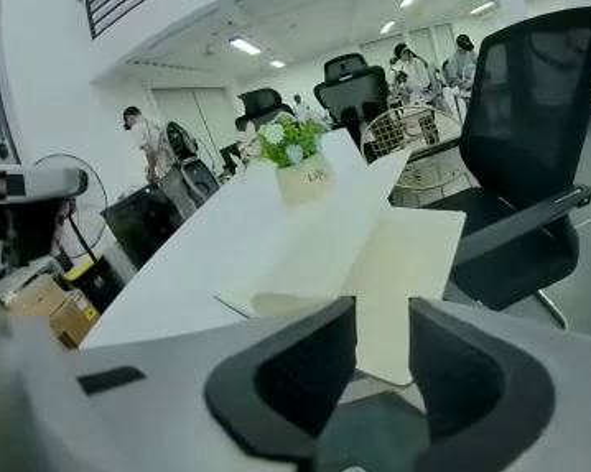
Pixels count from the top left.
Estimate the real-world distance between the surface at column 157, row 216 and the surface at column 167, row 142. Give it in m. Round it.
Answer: I'd say 0.81 metres.
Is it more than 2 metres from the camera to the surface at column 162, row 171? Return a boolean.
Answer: true
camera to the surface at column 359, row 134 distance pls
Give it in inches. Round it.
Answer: Its depth is about 65 inches.
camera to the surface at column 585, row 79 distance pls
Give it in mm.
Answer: The camera is 163 millimetres from the surface at column 585, row 79.
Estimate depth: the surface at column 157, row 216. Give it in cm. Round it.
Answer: It's roughly 275 centimetres from the lens.
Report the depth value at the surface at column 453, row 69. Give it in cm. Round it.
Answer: It's roughly 210 centimetres from the lens.
